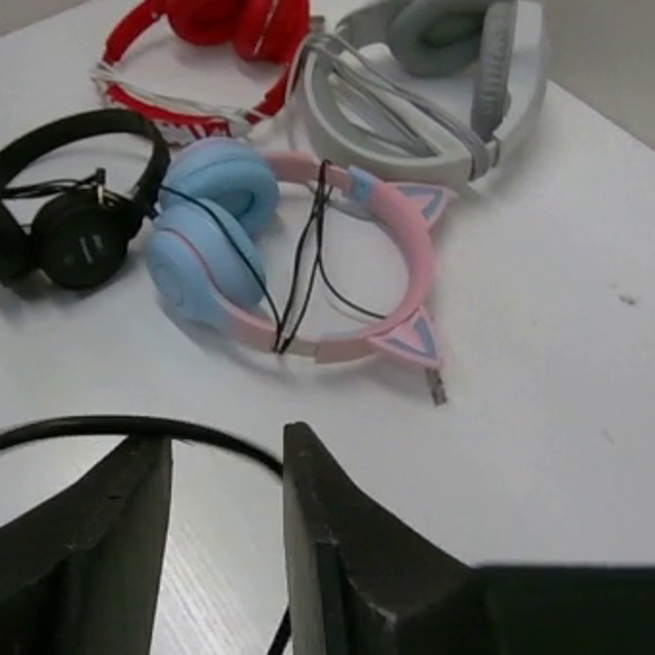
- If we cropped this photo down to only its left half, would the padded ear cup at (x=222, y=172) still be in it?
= yes
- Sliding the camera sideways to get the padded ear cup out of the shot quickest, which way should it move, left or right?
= right
